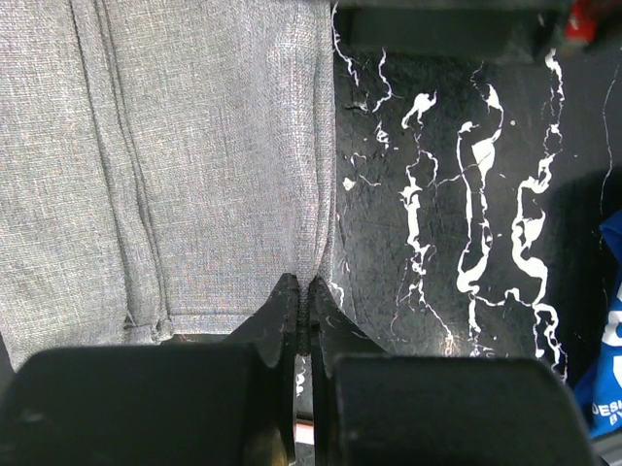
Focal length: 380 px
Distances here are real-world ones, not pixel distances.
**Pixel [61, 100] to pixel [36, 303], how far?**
9.4cm

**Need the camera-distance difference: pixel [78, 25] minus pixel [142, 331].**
-4.0cm

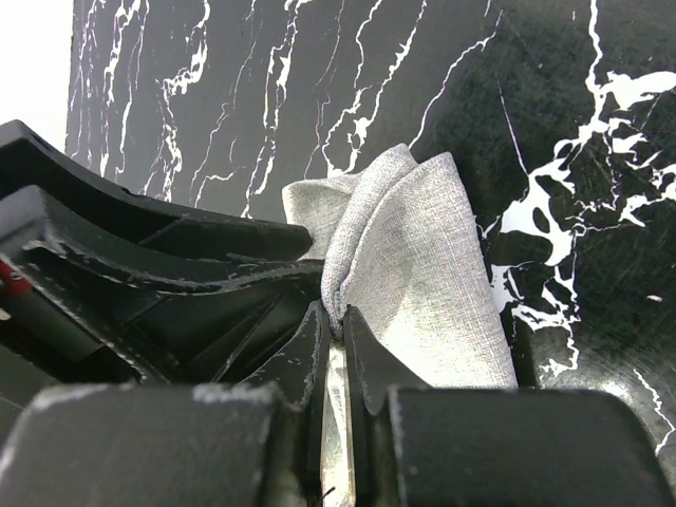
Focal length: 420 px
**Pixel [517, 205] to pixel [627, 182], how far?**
3.6cm

